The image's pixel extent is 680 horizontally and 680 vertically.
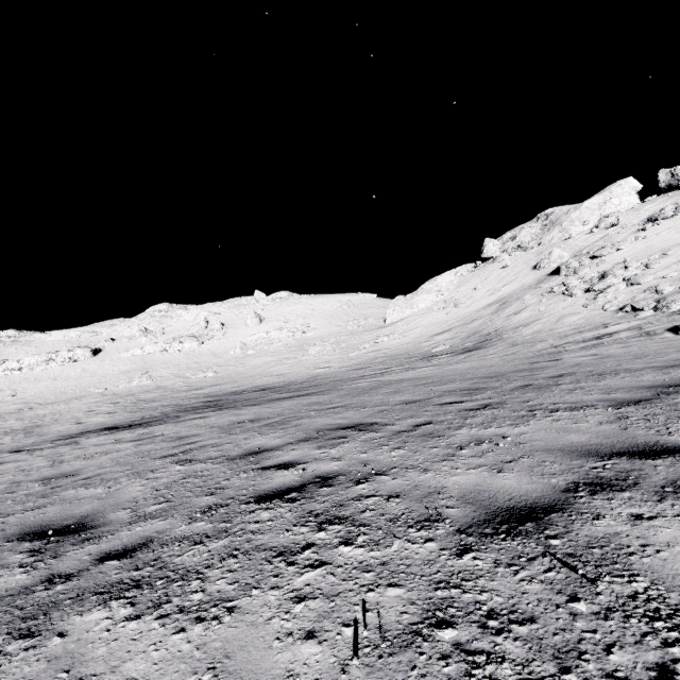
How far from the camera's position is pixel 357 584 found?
192cm

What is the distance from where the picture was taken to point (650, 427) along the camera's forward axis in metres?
3.74

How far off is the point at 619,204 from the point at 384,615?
49.9m

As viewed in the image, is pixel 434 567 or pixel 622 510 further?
pixel 622 510

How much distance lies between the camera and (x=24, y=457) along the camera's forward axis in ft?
36.8

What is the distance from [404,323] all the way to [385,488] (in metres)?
41.6

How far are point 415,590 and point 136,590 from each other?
70.4 inches

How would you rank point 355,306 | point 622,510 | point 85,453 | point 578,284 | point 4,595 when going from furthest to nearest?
1. point 355,306
2. point 578,284
3. point 85,453
4. point 4,595
5. point 622,510

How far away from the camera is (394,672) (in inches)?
54.2

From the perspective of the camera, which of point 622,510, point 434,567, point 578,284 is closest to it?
point 434,567

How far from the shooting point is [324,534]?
2.51m

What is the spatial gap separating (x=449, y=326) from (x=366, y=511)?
33.1m

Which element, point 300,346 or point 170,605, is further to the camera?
point 300,346

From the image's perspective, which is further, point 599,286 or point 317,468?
point 599,286

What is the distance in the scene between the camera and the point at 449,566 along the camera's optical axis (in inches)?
77.0

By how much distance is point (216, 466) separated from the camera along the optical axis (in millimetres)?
5043

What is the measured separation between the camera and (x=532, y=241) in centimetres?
4519

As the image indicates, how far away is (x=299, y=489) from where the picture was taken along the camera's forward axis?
3.54 metres

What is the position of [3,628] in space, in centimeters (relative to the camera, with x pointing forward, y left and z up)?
(204, 202, -173)

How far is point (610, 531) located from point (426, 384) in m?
9.78

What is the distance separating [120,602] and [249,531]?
0.91 m

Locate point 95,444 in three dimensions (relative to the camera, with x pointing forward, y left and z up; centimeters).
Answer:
(1084, 781, -334)

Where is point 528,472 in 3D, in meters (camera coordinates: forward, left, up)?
(3.05, -1.69, -1.19)
